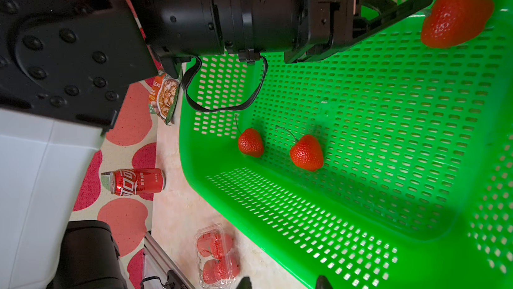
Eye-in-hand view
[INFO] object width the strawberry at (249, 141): 1.5 inches
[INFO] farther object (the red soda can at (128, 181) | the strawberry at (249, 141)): the red soda can
